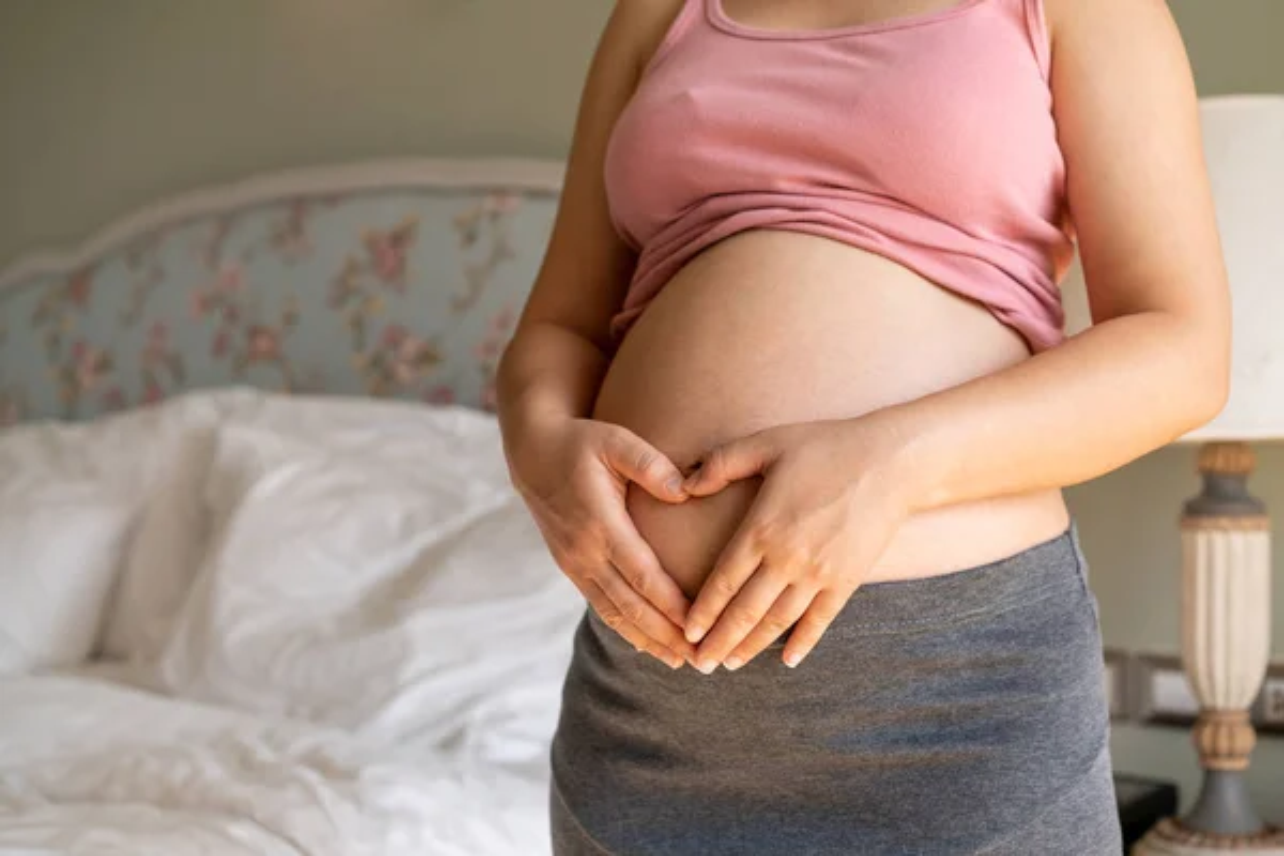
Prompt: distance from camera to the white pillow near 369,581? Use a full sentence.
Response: The distance between the lens and the white pillow near 369,581 is 2.34 meters.

